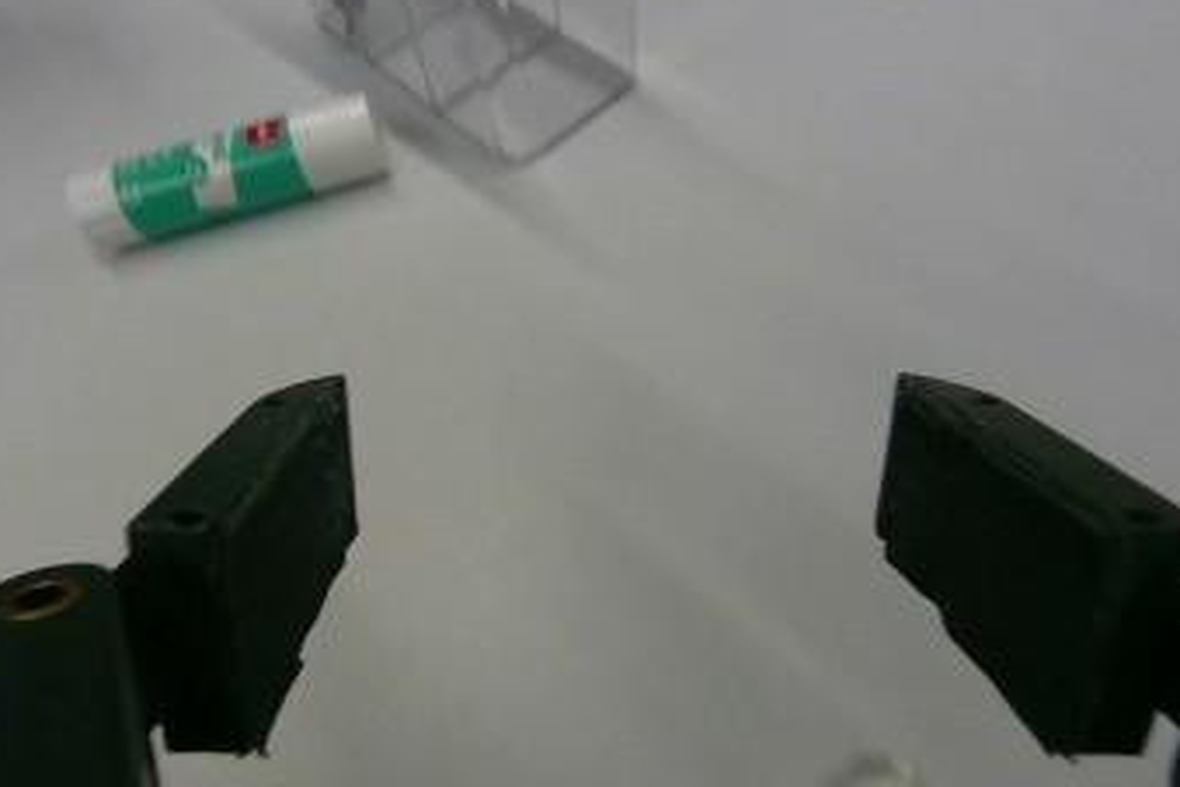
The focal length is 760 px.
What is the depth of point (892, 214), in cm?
22.2
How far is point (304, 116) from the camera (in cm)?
23.4
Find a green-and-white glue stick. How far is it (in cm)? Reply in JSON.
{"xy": [269, 165], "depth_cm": 23.2}
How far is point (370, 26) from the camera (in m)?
0.258
